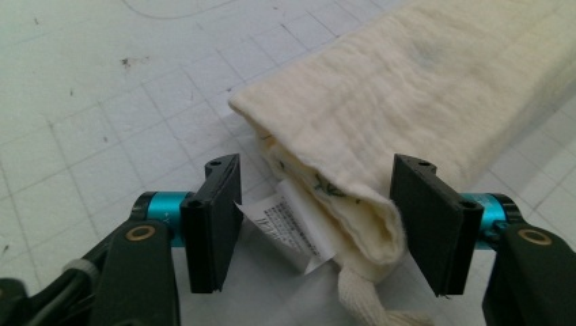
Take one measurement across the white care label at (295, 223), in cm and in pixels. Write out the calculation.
Real span ≈ 2.7 cm
Opposite edges: (269, 197), (331, 259)
Span in the image = √((331 - 269)² + (259 - 197)²) = 88 px
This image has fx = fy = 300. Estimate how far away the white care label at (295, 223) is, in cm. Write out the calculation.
Depth = focal length × real span / span in the image = 300 × 2.7 / 88 = 9.2 cm
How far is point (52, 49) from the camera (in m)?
0.14
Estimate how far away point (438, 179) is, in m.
0.07
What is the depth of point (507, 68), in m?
0.10
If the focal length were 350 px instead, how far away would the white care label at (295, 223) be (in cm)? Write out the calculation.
Depth = focal length × real span / span in the image = 350 × 2.7 / 88 = 10.7 cm
